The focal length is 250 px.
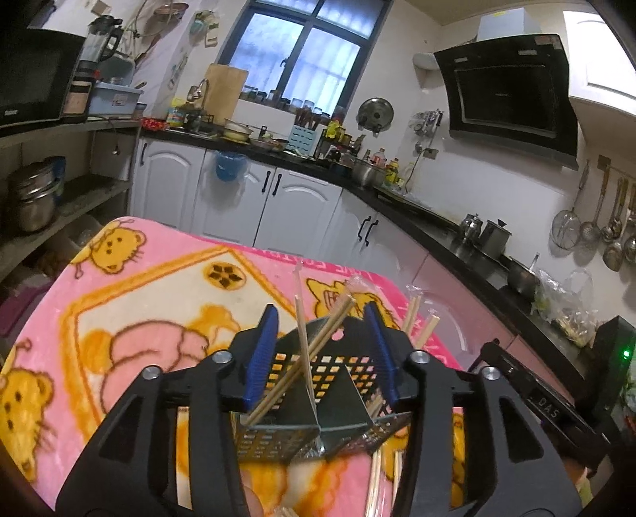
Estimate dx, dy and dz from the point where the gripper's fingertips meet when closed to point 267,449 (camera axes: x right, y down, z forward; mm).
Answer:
(-42, 131, 23)

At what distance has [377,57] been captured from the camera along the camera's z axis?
150.9cm

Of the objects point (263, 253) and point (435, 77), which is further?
point (435, 77)

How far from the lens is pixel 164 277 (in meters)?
0.377

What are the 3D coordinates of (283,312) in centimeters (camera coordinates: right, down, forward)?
(-6.1, 10.5, 42.4)

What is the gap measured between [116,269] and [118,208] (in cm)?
113.0

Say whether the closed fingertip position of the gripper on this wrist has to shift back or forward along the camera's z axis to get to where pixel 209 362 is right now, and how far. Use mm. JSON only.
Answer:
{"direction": "back", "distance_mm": 58}

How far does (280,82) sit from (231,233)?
125.9cm

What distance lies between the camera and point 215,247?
0.533 metres

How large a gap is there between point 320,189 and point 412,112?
1.226 metres

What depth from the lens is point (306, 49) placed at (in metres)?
1.489

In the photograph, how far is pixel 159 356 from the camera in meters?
0.244

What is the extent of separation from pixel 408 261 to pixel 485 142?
0.918 metres

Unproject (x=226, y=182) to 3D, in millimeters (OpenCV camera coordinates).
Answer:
(-500, -386, 1238)

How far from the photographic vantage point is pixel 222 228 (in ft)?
4.481

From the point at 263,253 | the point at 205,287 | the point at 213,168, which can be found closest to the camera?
the point at 205,287

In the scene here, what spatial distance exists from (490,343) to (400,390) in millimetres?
166

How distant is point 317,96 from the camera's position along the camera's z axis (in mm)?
1694

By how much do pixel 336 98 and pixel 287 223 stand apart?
1.190m

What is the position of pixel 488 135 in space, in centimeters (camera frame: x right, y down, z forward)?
(91.2, -62.9, 96.3)

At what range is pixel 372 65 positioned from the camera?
1.537 metres

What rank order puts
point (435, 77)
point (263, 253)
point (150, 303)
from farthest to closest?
point (435, 77)
point (263, 253)
point (150, 303)

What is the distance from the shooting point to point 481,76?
2.605 feet

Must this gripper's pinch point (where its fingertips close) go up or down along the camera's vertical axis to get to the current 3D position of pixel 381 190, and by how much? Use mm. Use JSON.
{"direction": "up", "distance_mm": 354}

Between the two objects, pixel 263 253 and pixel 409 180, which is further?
pixel 409 180

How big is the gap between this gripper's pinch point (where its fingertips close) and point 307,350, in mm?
68

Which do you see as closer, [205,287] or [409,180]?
[205,287]
